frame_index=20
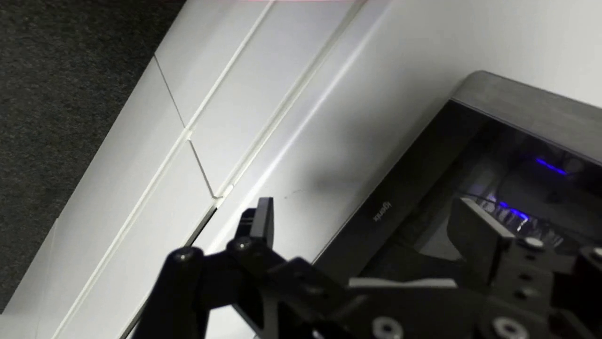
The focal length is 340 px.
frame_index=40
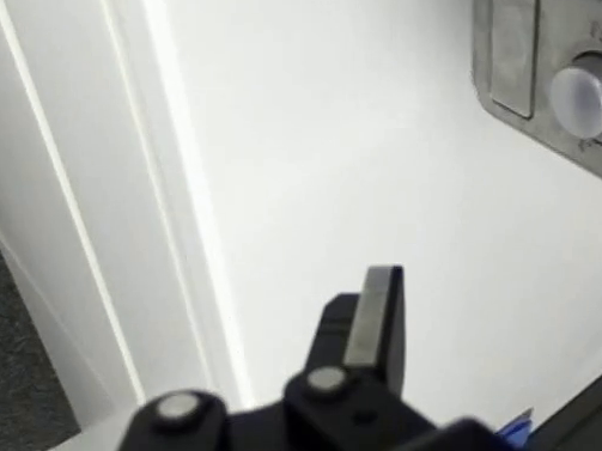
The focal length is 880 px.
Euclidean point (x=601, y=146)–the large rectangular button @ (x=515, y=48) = 5.2 cm
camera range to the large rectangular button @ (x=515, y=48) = 32.9 cm
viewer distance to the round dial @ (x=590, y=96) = 29.0 cm
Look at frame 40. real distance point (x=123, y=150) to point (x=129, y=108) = 4.0 cm
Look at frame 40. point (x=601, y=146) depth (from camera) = 30.9 cm
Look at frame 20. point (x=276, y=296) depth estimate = 9.3 cm
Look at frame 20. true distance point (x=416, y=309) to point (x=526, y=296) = 2.8 cm
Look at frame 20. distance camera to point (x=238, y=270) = 11.0 cm
